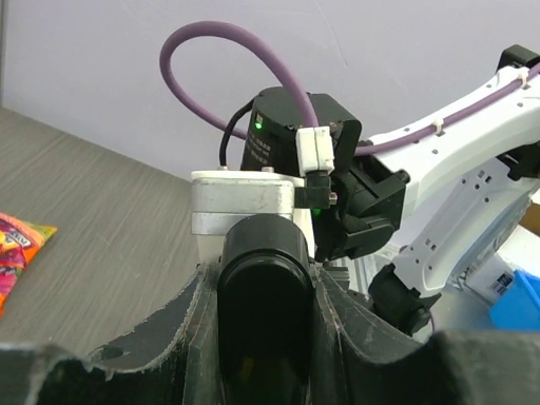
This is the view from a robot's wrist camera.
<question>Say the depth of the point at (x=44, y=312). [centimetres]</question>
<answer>About 47 cm from the camera.</answer>
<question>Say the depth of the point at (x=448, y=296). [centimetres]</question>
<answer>About 84 cm from the camera.</answer>
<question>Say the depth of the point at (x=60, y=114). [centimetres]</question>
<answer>About 81 cm from the camera.</answer>
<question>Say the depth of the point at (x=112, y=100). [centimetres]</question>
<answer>About 79 cm from the camera.</answer>
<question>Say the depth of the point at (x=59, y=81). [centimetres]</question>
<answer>About 78 cm from the camera.</answer>
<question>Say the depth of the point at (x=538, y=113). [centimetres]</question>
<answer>About 37 cm from the camera.</answer>
